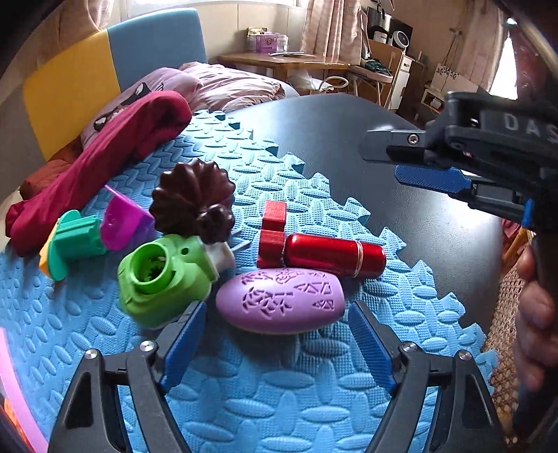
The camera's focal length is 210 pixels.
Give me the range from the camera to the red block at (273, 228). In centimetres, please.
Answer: I'd estimate 13.5 cm.
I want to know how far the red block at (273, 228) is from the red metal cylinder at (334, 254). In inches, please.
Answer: Looks like 1.7 in.
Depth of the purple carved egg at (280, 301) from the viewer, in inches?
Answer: I'd estimate 4.3 in.
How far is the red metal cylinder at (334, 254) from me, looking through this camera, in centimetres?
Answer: About 13.4 cm from the camera.
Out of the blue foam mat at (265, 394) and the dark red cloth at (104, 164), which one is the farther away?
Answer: That's the dark red cloth.
